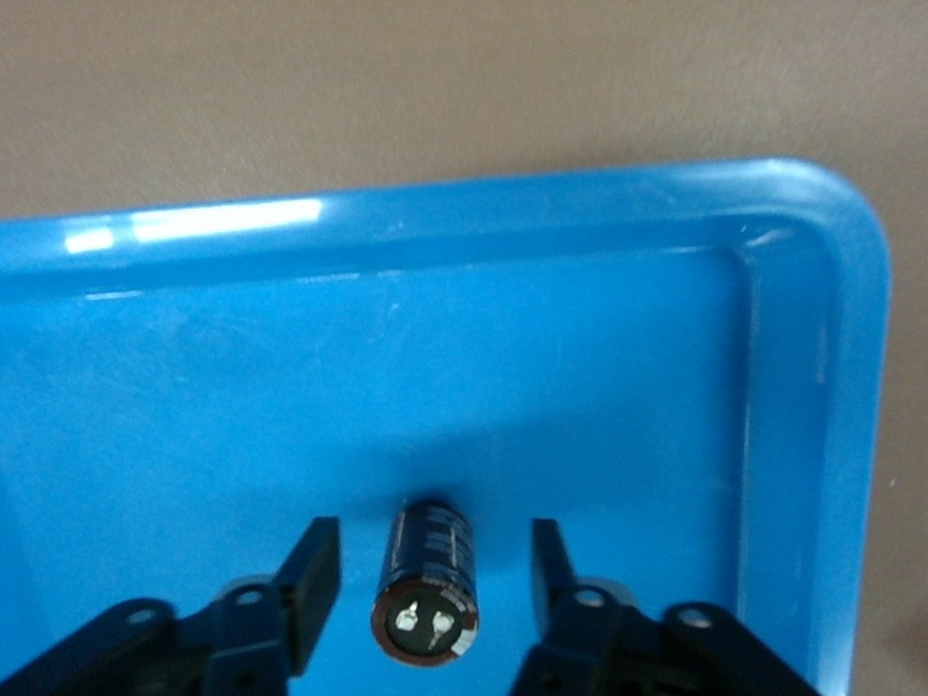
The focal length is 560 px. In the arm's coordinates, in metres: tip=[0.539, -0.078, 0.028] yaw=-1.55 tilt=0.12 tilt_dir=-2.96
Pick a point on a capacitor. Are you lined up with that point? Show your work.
Capacitor: pixel (424, 616)
Where the gripper would land: (433, 566)
Offset right in the image ≈ -0.003 m
Offset up in the image ≈ -0.007 m
Image right, in the arm's axes = (cos(yaw), sin(yaw)) = (cos(-1.55), sin(-1.55)) = (0.021, -1.000)
Image up, in the arm's axes = (-sin(yaw), cos(yaw)) = (1.000, 0.021)
Move = offset right × image right + offset up × image up = -0.003 × (0.021, -1.000) + (-0.007) × (1.000, 0.021) = (-0.007, 0.003) m
Target = tip + move = (0.539, -0.078) + (-0.007, 0.003) = (0.532, -0.075) m
Length of the move = √((-0.007)² + 0.003²) = 0.008 m
Lined up (within 0.02 m)? 0.008 < 0.02, so yes
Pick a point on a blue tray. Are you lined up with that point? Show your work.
Blue tray: pixel (632, 355)
Where the gripper would land: (433, 566)
Offset right in the image ≈ 0.067 m
Offset up in the image ≈ 0.055 m
Image right, in the arm's axes = (cos(yaw), sin(yaw)) = (cos(-1.55), sin(-1.55)) = (0.021, -1.000)
Image up, in the arm's axes = (-sin(yaw), cos(yaw)) = (1.000, 0.021)
Move = offset right × image right + offset up × image up = 0.067 × (0.021, -1.000) + 0.055 × (1.000, 0.021) = (0.056, -0.066) m
Target = tip + move = (0.539, -0.078) + (0.056, -0.066) = (0.595, -0.144) m
Length of the move = √(0.056² + (-0.066)²) = 0.087 m
Lined up (within 0.02 m)? 0.087 ≥ 0.02, so no
